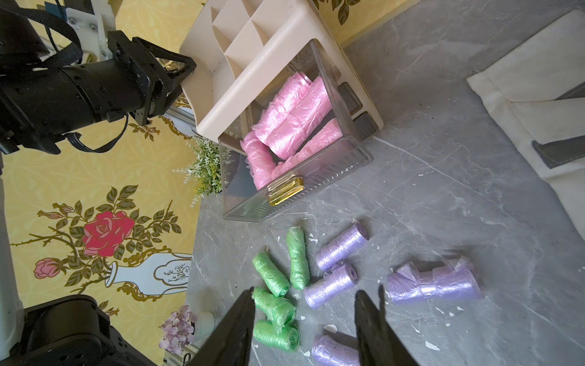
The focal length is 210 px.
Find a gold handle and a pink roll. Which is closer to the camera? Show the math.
Gold handle: pixel (293, 186), depth ≈ 21.9 cm
Pink roll: pixel (295, 88), depth ≈ 25.9 cm
Compare the depths: 21.9 < 25.9
Answer: gold handle
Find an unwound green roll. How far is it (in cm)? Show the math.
Location: (277, 282)
Edge pixels: (256, 255), (285, 293)
Span in the image = √((285 - 256)² + (293 - 255)²) = 48 px
True span ≈ 10.4 cm
Distance = focal length · true span / span in the image = 210 · 10.4 / 48 = 45.5 cm
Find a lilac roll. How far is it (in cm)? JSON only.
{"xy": [449, 282], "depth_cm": 25.4}
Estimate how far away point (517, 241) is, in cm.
25.1
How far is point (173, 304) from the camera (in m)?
0.71
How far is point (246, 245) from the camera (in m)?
0.55
